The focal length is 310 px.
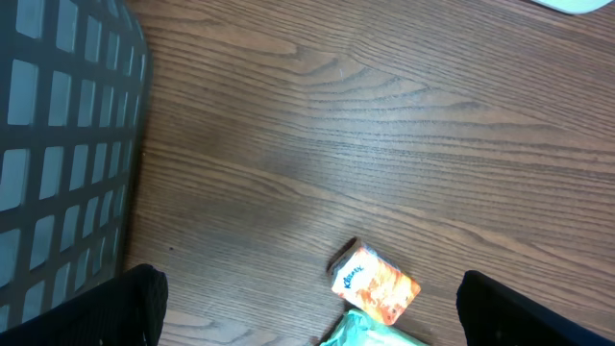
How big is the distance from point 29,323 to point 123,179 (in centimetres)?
22.2

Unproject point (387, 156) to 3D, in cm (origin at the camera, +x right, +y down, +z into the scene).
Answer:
(7.7, -1.8, 30.8)

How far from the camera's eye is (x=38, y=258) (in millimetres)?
161

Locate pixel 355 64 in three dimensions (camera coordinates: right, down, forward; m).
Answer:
(0.043, -0.104, 0.296)

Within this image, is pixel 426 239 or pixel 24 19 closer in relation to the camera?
pixel 24 19

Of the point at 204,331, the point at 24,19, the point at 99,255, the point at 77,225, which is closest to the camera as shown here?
the point at 24,19

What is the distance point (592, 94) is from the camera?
0.312 m

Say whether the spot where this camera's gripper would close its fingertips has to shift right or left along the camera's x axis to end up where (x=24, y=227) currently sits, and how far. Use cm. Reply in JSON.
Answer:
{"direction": "left", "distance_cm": 13.4}

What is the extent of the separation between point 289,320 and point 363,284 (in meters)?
0.090

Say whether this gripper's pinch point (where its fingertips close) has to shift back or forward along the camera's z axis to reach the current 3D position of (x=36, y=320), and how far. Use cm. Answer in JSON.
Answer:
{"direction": "back", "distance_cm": 3.5}

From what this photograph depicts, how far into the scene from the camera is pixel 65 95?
0.511ft

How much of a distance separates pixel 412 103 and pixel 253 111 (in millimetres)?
154

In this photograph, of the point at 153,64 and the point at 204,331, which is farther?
the point at 204,331

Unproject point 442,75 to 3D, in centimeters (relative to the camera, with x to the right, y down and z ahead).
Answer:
(12.9, -9.6, 30.2)

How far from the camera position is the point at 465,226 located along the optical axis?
320 millimetres

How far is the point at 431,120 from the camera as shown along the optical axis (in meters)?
0.306

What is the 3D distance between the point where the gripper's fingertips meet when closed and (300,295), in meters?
0.242

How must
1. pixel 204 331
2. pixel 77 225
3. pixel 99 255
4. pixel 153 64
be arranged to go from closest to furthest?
pixel 77 225 → pixel 99 255 → pixel 153 64 → pixel 204 331

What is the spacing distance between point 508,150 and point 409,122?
107 mm

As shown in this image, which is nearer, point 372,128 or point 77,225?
point 77,225

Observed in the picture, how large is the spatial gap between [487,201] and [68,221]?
1.157ft

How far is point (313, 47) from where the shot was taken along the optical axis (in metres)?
0.293

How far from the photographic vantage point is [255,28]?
0.288m

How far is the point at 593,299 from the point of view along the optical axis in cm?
33.8

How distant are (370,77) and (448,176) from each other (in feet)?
0.413

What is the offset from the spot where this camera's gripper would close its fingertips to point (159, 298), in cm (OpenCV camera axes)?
(-4.7, 0.6, 0.4)

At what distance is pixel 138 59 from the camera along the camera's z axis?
0.791 ft
